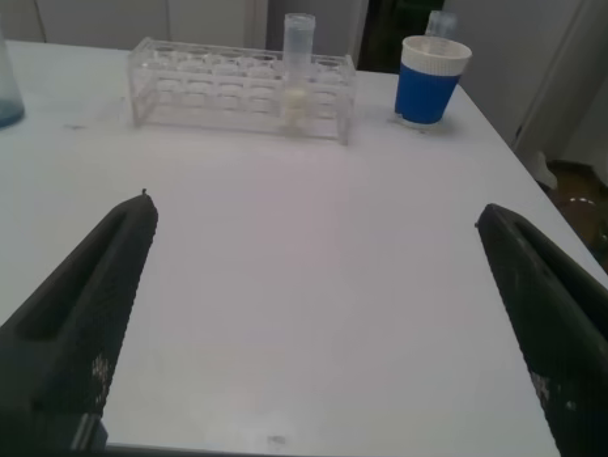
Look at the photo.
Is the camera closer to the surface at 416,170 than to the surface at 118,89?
yes
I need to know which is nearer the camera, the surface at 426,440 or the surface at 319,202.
the surface at 426,440
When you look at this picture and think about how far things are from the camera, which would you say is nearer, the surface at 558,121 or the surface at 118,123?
the surface at 118,123
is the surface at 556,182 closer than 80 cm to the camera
no
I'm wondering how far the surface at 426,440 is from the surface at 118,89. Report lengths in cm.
51.4 cm
